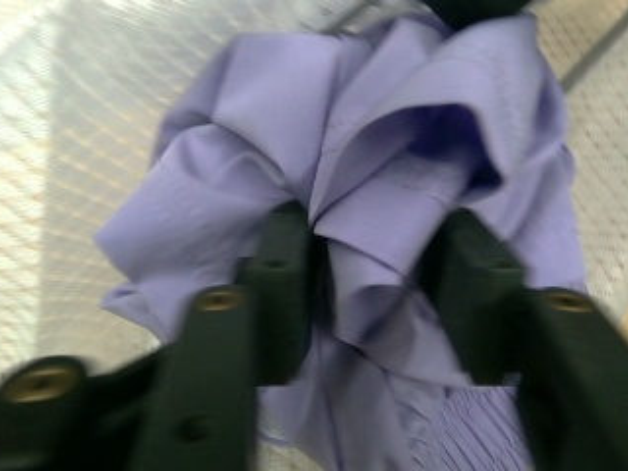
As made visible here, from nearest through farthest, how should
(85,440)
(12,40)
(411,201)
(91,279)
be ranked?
(85,440) → (411,201) → (91,279) → (12,40)

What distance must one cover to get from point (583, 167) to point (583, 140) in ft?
0.06

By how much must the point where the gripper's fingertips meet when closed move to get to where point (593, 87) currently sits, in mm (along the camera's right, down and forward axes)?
(135, -83, 110)

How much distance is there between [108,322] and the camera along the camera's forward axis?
174 mm

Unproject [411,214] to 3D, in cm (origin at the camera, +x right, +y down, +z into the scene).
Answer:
(1.8, -0.4, 7.9)

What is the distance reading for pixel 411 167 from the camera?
83 millimetres

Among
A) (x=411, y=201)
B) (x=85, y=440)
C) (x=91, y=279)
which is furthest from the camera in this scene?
(x=91, y=279)

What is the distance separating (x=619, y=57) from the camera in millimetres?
228

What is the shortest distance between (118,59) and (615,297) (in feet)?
0.84

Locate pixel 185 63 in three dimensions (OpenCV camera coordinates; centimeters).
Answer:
(-6.3, -8.4, 21.3)

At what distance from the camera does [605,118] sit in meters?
0.21

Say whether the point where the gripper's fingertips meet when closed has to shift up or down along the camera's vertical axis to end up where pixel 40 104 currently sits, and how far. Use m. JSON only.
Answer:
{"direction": "up", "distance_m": 0.061}

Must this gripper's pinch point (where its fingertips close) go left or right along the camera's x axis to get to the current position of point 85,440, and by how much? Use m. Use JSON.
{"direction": "left", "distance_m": 0.044}

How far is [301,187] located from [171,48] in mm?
171

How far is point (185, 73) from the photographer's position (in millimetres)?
211

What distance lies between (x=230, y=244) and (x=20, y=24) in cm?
20.7

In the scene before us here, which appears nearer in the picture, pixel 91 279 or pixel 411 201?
pixel 411 201

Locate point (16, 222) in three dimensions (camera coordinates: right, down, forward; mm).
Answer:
(-124, -5, 185)

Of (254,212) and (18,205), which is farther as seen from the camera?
(18,205)

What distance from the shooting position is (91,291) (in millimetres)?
178

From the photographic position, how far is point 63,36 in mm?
213

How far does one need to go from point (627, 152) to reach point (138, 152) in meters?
0.24

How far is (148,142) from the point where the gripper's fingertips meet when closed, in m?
0.14

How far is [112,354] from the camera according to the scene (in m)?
0.17

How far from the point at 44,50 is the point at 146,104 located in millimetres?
57

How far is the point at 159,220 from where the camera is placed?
8.8 centimetres

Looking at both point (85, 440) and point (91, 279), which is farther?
point (91, 279)
